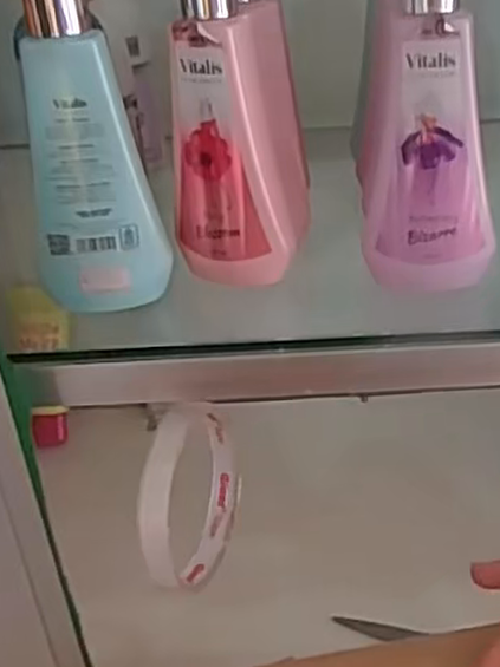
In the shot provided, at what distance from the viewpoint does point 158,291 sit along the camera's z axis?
370 millimetres

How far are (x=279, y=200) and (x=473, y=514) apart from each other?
33.4 centimetres

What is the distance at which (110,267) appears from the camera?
356 millimetres

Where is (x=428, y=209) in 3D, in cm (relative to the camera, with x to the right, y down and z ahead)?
(7.4, -5.2, 33.6)

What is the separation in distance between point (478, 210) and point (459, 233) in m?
0.01

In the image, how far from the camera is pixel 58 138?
33.2 centimetres

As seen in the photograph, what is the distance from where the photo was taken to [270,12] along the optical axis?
35.6 centimetres

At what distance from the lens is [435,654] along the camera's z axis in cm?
35.5

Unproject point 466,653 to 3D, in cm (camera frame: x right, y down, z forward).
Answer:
(9.2, 13.6, 34.9)

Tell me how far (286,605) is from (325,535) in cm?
5.9

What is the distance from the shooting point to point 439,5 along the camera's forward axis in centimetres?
30.5

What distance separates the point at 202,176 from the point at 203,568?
18.0 cm

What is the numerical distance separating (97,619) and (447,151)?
1.239 ft

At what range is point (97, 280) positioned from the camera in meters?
0.36

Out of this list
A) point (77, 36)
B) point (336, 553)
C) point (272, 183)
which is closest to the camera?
point (77, 36)

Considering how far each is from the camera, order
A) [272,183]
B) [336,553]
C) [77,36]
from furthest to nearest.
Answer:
[336,553], [272,183], [77,36]

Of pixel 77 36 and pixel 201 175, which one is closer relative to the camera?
pixel 77 36

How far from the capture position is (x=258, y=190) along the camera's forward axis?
0.35 m

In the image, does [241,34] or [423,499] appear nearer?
[241,34]

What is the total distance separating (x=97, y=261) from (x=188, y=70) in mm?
88

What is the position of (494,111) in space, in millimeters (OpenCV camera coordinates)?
(181, -165, 594)

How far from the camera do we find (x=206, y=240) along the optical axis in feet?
1.24

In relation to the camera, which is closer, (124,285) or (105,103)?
(105,103)
